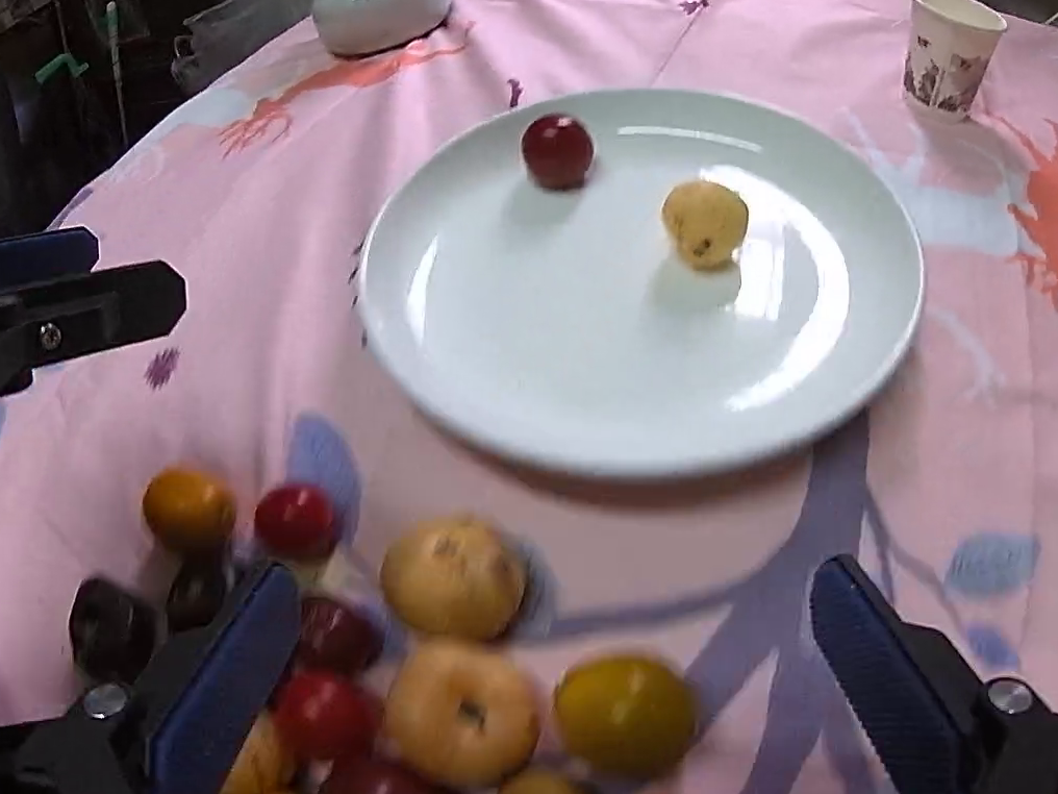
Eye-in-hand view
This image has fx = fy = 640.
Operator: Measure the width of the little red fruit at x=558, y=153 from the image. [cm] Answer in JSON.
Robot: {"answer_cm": 3.8}
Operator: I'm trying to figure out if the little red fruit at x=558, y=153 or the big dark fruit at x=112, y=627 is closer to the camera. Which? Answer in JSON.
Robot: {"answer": "big dark fruit"}
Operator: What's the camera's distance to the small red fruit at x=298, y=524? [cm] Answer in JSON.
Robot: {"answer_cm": 21.7}
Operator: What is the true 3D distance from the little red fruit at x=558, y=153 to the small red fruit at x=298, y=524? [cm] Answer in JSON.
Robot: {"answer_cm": 22.2}
